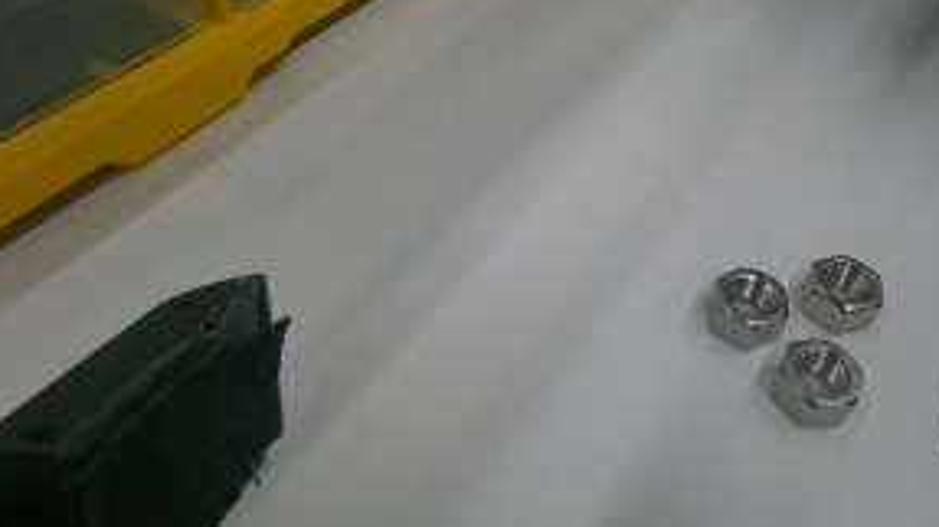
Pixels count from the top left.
I'd like to know the width of the steel hex nut @ [845, 292].
a) 11 mm b) 23 mm c) 49 mm
b
How far back from the lens is the steel hex nut @ [845, 292]?
a) 221 mm b) 369 mm c) 133 mm
a
